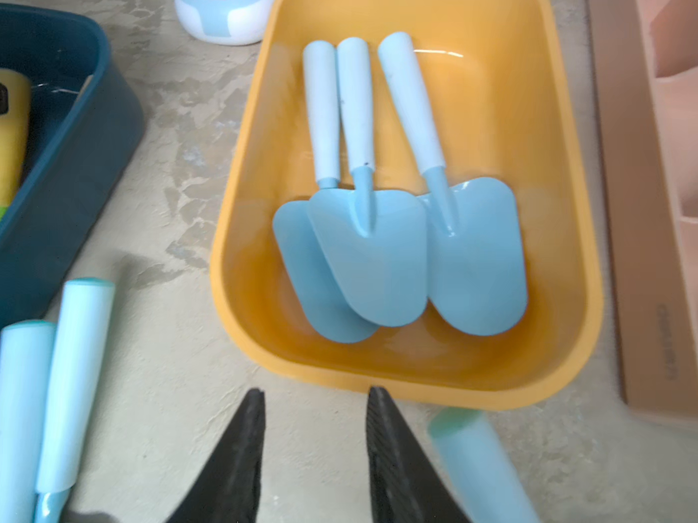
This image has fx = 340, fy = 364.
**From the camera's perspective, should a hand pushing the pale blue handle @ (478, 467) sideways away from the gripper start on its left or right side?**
left

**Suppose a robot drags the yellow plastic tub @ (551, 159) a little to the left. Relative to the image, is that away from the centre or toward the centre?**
toward the centre

